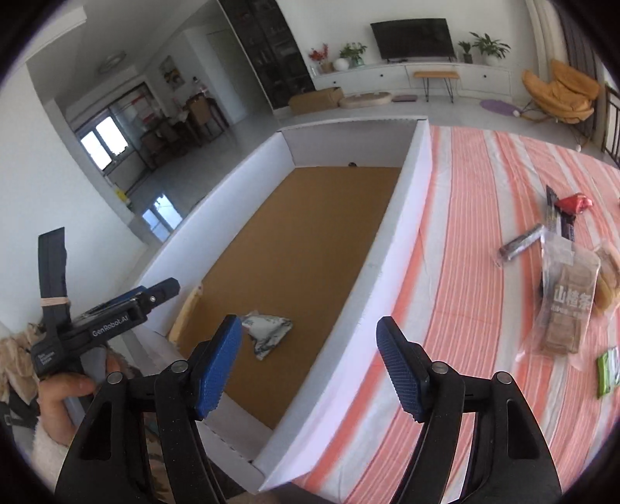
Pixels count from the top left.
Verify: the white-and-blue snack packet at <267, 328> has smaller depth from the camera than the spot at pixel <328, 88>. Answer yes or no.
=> Yes
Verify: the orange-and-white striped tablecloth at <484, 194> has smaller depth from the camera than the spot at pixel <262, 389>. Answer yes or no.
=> No
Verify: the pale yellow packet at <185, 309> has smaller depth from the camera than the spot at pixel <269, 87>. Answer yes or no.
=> Yes
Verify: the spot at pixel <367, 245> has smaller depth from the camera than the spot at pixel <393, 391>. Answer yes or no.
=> No
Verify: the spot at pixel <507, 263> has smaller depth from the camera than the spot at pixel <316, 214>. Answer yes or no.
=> Yes
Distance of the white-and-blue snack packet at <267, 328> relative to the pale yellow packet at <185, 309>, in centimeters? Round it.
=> About 14 centimetres
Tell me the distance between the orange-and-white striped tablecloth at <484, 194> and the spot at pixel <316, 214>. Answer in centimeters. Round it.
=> About 27 centimetres
